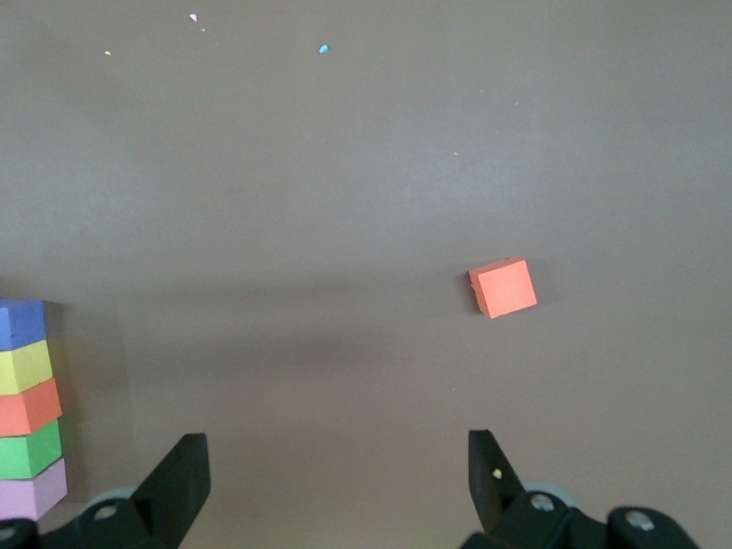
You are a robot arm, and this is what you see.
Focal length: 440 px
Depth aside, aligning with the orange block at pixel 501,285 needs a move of 0.181 meters right and 0.003 meters up.
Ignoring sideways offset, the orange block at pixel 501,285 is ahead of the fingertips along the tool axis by 0.392 meters.
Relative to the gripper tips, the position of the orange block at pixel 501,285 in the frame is higher.
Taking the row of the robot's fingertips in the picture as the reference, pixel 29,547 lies below it.
